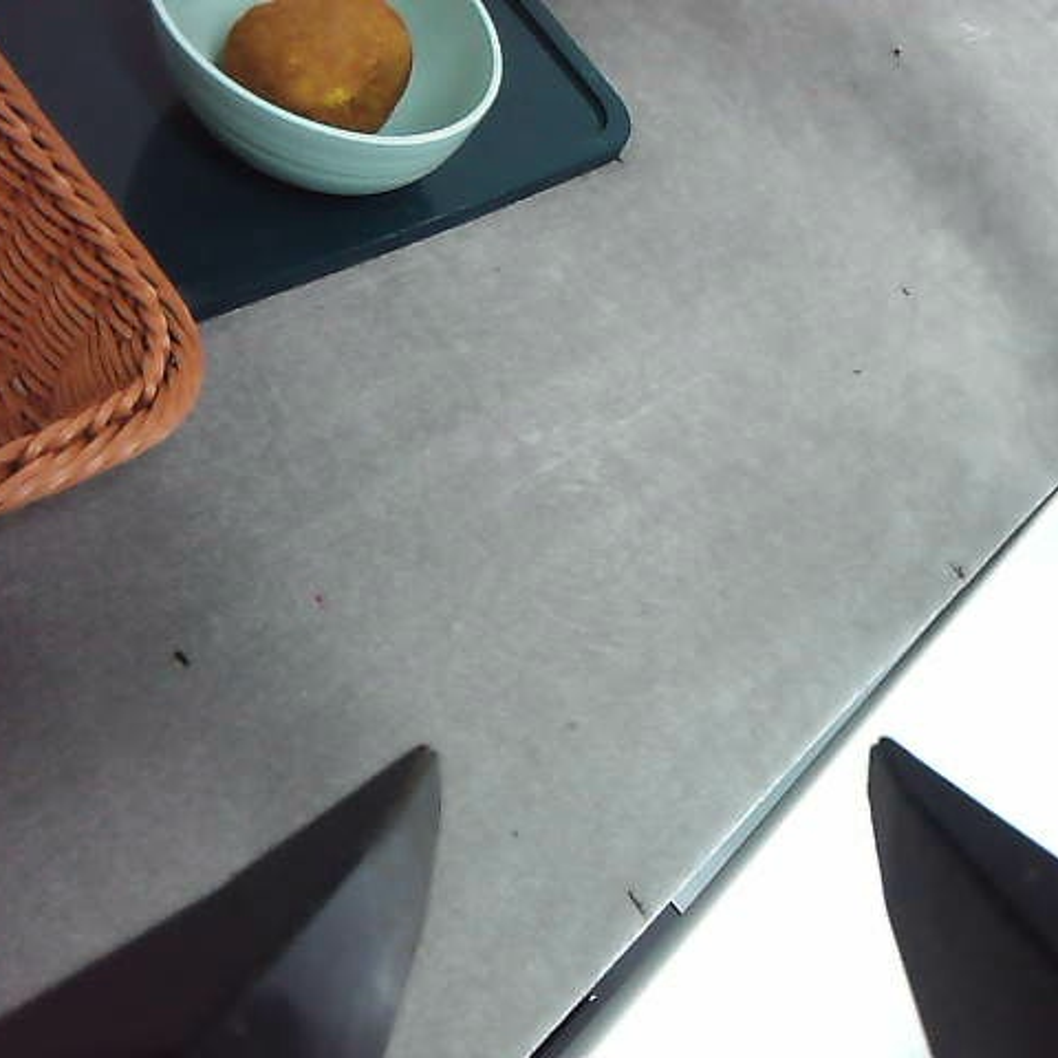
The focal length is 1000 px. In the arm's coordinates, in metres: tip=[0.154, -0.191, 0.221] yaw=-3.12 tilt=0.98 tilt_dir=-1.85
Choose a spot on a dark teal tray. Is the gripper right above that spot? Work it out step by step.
Dark teal tray: at (236, 236)
Spot straight below the gripper: (375, 988)
Error right in the image: about -0.087 m
Error up in the image: about 0.240 m
Image right, in the arm's axes = (cos(yaw), sin(yaw)) = (cos(-3.12), sin(-3.12)) = (-1.000, -0.022)
Image up, in the arm's axes = (-sin(yaw), cos(yaw)) = (0.022, -1.000)
Move = error right * image right + error up * image up = -0.087 * (-1.000, -0.022) + 0.240 * (0.022, -1.000) = (0.092, -0.238) m
Goal = tip + move = (0.154, -0.191) + (0.092, -0.238) = (0.246, -0.429) m
Length of the move = sqrt(0.092^2 + (-0.238)^2) = 0.255 m
Lined up (within 0.02 m)? 0.255 >= 0.02, so no
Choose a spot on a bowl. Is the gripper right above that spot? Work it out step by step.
Bowl: at (457, 65)
Spot straight below the gripper: (375, 988)
Error right in the image: about -0.026 m (as if seen from straight overhead; perspective puts the point's pixel right of the landing spot)
Error up in the image: about 0.321 m
Image right, in the arm's axes = (cos(yaw), sin(yaw)) = (cos(-3.12), sin(-3.12)) = (-1.000, -0.022)
Image up, in the arm's axes = (-sin(yaw), cos(yaw)) = (0.022, -1.000)
Move = error right * image right + error up * image up = -0.026 * (-1.000, -0.022) + 0.321 * (0.022, -1.000) = (0.033, -0.320) m
Goal = tip + move = (0.154, -0.191) + (0.033, -0.320) = (0.187, -0.511) m
Length of the move = sqrt(0.033^2 + (-0.320)^2) = 0.322 m
Lined up (within 0.02 m)? 0.322 >= 0.02, so no
